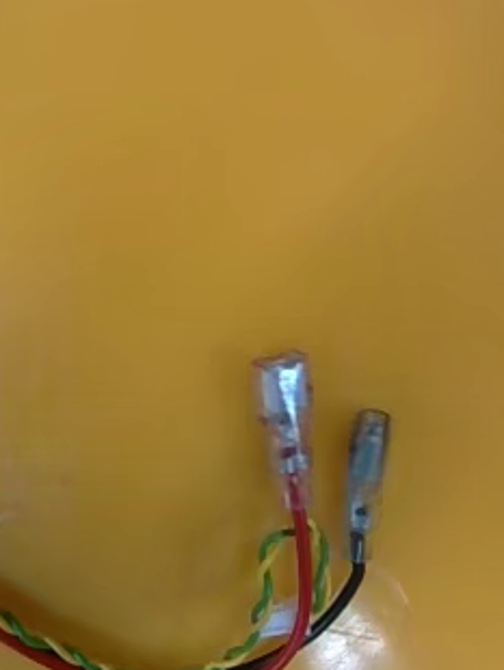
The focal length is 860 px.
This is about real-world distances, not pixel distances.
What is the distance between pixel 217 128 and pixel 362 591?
0.243 ft

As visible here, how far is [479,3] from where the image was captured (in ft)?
0.332

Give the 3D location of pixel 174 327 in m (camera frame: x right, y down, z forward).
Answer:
(-0.010, -0.001, 0.115)

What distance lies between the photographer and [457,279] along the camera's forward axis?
114mm

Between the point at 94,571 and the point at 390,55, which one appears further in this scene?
the point at 94,571

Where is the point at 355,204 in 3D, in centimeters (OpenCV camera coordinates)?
(1.3, -1.7, 11.0)

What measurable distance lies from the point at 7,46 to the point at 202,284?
37 millimetres

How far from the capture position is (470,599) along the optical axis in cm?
13.4

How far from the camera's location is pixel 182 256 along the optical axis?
111 mm

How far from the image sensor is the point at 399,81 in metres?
0.104

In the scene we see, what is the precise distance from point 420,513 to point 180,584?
0.038 meters

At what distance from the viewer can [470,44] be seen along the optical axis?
0.103 metres

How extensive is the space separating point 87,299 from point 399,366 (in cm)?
4.3

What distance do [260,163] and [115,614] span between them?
0.243ft

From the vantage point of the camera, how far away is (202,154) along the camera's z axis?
106mm

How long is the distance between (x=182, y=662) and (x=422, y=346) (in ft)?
0.214

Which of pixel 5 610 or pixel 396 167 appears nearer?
pixel 396 167

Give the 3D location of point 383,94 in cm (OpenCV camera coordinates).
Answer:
(1.6, -2.9, 10.5)

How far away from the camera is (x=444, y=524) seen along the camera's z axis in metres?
0.129

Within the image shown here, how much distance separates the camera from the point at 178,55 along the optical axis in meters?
0.102

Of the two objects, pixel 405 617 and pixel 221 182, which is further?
pixel 405 617
